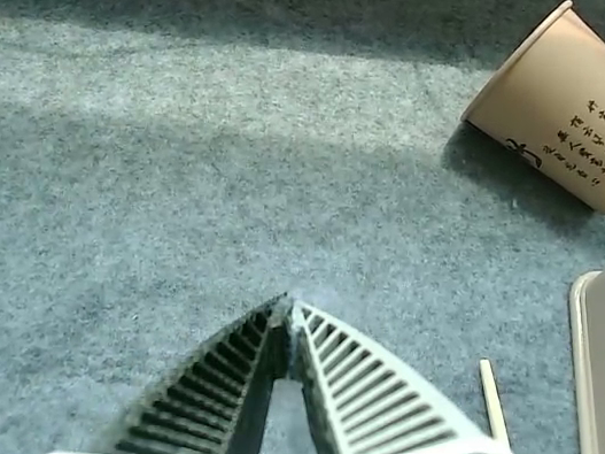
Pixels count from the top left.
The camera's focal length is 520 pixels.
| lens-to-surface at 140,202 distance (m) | 0.239 |
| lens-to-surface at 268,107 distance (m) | 0.275 |
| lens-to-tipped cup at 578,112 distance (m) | 0.227 |
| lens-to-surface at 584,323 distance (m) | 0.225 |
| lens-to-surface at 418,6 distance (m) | 0.327 |
